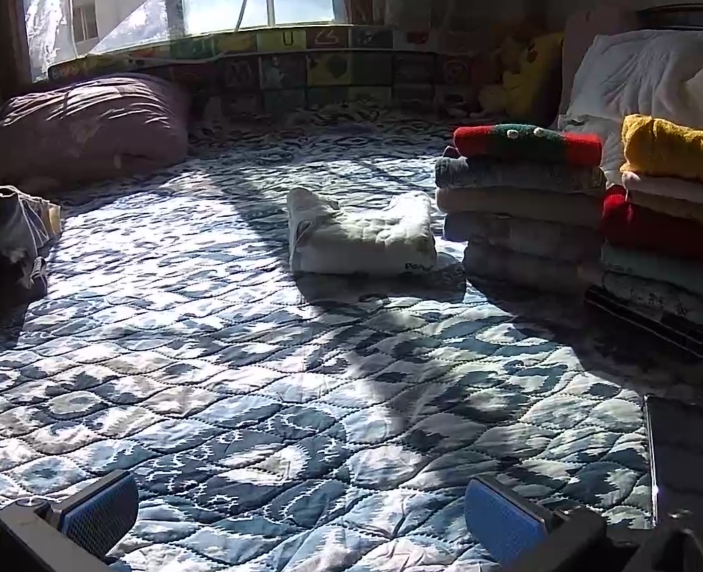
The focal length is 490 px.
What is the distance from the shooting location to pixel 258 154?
1.46 m

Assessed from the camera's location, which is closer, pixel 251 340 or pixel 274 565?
pixel 274 565

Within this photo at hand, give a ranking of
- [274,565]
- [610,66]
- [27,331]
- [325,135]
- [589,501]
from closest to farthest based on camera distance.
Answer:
[274,565] < [589,501] < [27,331] < [610,66] < [325,135]

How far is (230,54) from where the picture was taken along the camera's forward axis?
173.2 centimetres

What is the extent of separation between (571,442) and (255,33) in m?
1.80

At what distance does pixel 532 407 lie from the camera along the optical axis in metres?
0.43

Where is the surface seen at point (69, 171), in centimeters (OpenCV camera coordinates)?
(-80.5, -36.1, 126.9)

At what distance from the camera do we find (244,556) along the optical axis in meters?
0.30

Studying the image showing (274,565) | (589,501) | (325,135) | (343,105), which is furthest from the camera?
(343,105)

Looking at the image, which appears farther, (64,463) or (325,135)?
(325,135)

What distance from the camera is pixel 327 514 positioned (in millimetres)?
334

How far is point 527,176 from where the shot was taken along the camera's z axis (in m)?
0.60

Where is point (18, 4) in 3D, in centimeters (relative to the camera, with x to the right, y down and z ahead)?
(-129.6, -123.1, 147.5)

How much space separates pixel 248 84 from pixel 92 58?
0.63 m

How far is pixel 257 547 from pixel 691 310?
1.592 feet

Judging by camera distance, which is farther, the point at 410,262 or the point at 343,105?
the point at 343,105

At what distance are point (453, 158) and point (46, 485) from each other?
1.979ft

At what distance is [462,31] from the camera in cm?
178.5

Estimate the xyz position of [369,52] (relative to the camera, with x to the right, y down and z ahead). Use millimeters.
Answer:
(89, -915, 1803)

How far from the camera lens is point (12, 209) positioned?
654 millimetres

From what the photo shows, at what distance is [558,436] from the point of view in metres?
0.40

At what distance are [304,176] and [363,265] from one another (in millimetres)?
609

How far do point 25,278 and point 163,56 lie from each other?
1366 millimetres
